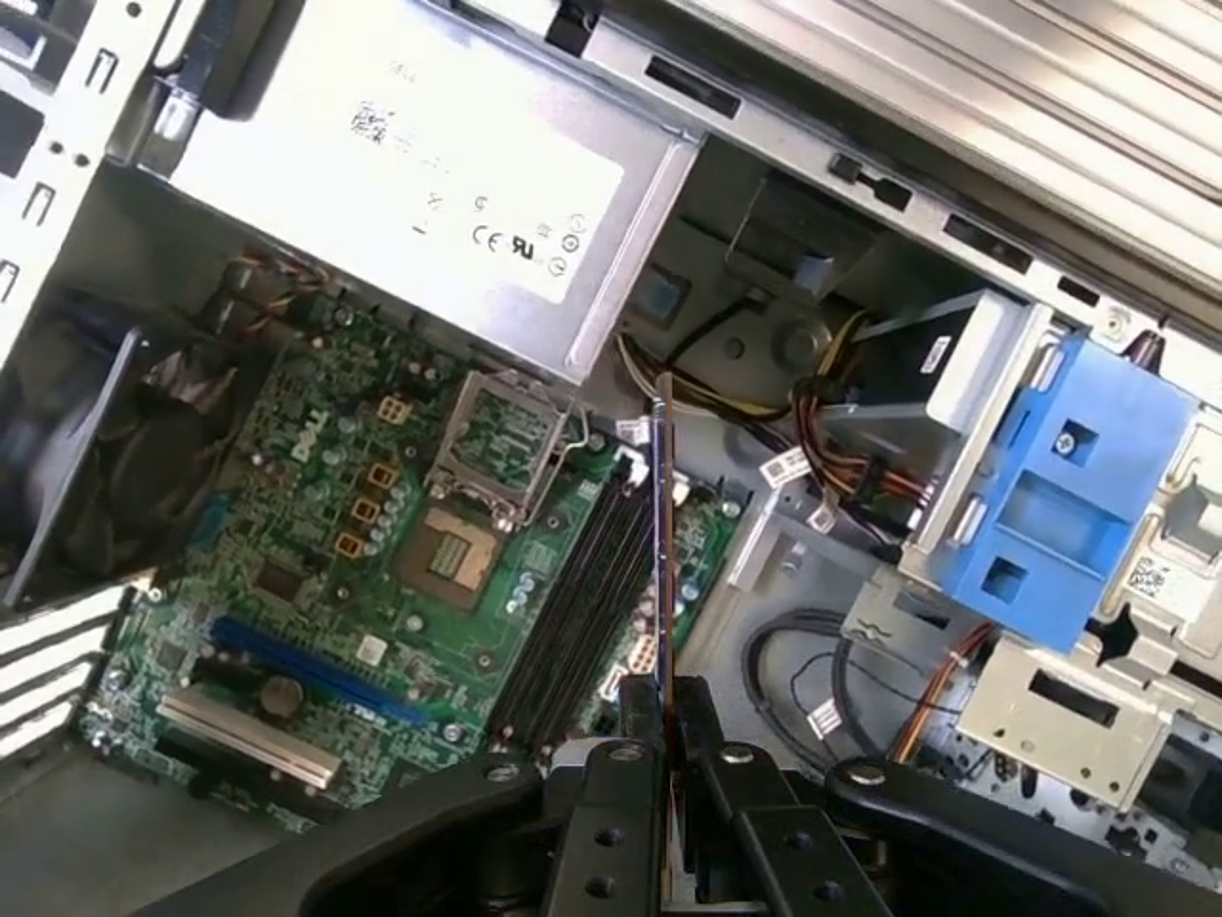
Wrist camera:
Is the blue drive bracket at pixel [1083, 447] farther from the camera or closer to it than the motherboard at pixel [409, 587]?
closer
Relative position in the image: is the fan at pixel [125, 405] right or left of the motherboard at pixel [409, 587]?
left
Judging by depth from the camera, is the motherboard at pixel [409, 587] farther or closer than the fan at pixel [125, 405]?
farther
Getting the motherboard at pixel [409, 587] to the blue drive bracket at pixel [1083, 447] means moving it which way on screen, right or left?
right
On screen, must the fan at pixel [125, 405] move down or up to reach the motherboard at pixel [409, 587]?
down
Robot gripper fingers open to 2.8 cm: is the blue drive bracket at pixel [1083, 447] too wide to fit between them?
yes
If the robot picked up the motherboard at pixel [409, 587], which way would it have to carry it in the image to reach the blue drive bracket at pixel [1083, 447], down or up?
up
